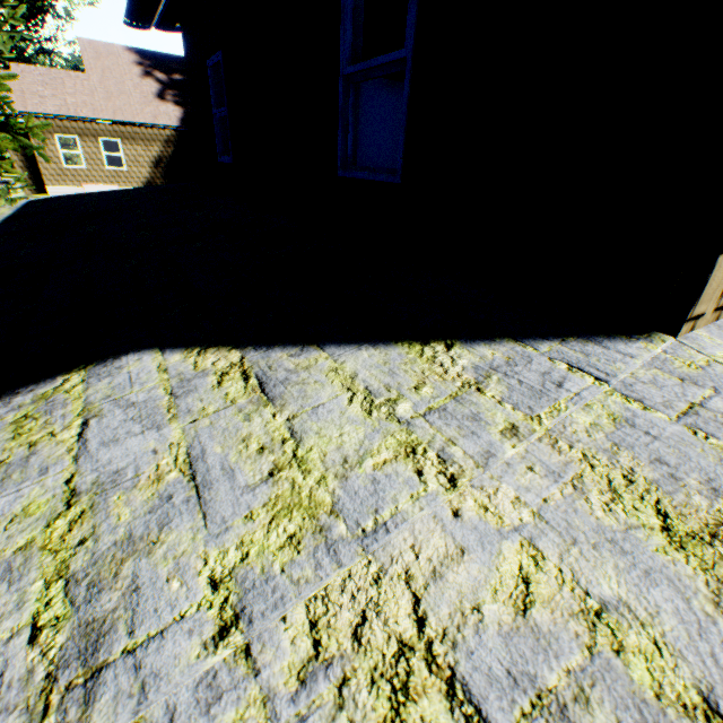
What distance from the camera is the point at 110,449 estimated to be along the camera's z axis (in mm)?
1419

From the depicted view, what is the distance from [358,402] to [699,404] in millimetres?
1222

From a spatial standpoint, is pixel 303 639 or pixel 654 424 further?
pixel 654 424

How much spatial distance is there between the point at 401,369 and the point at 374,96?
37.3ft

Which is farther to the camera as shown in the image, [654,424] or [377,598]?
[654,424]

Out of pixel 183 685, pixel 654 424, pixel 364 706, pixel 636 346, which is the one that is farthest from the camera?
pixel 636 346

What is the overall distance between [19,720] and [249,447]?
0.79m

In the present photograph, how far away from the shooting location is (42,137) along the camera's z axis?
9.43m

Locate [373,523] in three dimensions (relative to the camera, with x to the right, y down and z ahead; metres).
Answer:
(0.03, 0.47, 1.04)

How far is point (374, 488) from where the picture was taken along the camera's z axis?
1136 millimetres

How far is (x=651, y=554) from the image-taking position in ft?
2.94

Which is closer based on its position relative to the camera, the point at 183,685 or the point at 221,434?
the point at 183,685

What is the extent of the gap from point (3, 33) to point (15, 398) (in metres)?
12.6

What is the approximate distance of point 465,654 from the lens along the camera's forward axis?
78 centimetres

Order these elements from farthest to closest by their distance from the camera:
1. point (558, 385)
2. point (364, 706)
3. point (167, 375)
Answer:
point (167, 375), point (558, 385), point (364, 706)

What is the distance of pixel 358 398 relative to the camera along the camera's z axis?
150 centimetres

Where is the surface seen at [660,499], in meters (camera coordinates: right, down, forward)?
(0.83, 0.39, 1.01)

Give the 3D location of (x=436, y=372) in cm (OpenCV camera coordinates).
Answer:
(33, 5, 159)

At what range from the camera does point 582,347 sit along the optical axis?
1618 mm

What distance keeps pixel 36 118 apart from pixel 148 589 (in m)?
27.6

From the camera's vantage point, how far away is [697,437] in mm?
1164

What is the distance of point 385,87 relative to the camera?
1024cm

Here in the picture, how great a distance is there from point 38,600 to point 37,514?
1.11 ft
